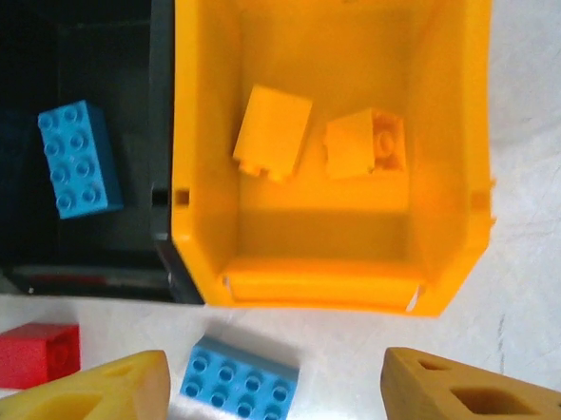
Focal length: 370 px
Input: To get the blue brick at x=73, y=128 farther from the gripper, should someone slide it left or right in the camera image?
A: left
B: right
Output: A
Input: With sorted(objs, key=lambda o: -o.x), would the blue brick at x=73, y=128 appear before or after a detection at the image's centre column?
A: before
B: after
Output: B
